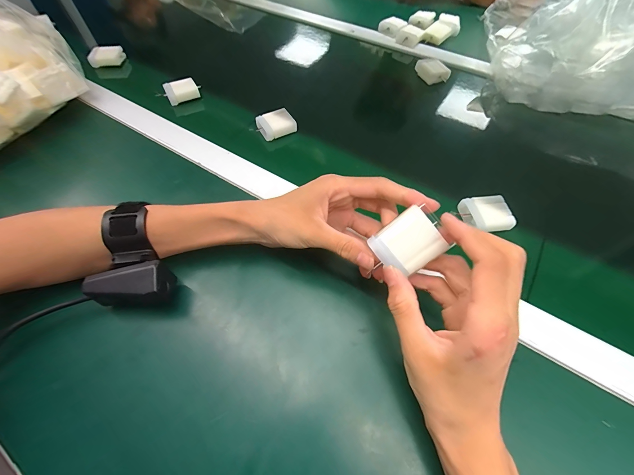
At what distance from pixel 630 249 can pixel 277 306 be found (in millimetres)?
743

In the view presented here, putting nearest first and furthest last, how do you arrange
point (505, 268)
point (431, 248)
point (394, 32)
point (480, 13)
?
point (505, 268) → point (431, 248) → point (394, 32) → point (480, 13)

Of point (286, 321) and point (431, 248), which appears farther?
point (286, 321)

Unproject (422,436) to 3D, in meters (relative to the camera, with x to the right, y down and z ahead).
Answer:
(0.080, 0.152, 0.215)

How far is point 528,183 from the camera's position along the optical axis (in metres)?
1.196

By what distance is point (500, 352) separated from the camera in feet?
0.533

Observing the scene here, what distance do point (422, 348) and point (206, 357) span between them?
18.5cm

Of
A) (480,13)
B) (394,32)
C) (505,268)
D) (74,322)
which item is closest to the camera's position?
(505,268)

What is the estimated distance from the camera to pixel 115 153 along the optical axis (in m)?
0.431

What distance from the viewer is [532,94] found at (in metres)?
0.450

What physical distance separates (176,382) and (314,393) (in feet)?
0.385

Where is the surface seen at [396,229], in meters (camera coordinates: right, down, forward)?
(0.059, -0.006, 0.212)

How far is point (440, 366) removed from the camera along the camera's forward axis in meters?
0.182

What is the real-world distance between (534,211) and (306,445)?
4.440ft

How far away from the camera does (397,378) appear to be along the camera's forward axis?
240 millimetres

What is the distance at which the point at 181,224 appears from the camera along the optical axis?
0.850ft

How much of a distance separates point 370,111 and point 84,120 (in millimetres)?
829

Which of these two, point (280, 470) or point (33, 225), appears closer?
point (280, 470)

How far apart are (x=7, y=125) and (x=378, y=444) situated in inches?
21.68

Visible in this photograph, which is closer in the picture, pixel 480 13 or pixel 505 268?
pixel 505 268

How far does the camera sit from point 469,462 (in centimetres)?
17.3

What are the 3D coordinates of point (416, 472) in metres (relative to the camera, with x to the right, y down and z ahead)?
(0.072, 0.170, 0.204)

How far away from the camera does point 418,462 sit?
0.679ft
